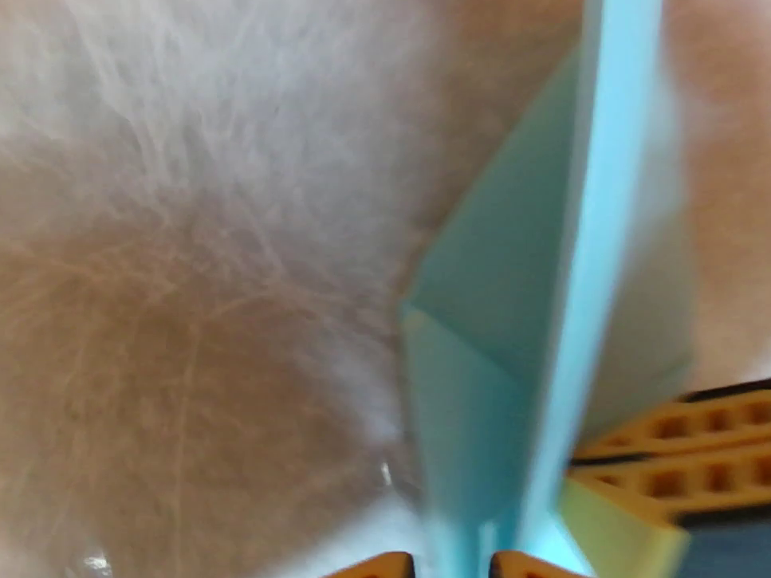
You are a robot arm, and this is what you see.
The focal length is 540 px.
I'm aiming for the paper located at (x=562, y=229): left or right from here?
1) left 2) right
2
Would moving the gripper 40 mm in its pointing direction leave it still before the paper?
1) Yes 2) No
1
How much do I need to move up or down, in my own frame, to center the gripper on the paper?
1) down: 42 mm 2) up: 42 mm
2
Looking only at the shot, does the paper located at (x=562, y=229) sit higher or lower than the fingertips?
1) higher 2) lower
1
